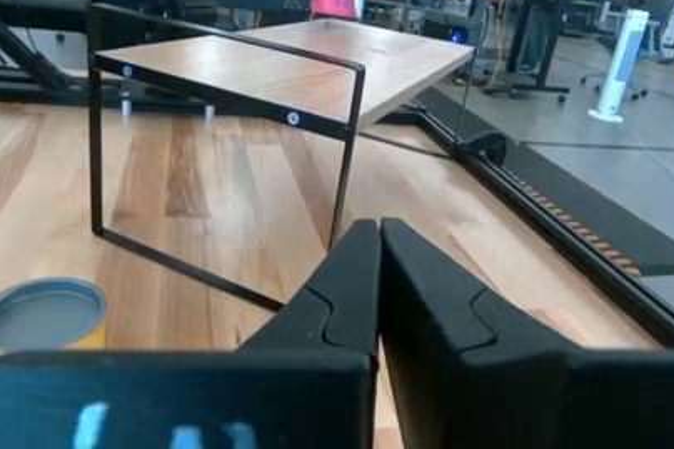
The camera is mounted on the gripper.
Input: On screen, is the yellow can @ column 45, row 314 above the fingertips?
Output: no
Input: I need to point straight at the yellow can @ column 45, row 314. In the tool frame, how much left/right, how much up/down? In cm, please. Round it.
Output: left 17 centimetres / down 14 centimetres
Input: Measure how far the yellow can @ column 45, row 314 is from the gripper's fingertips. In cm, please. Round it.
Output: 27 centimetres
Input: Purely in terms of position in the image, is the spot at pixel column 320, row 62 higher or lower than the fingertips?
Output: higher
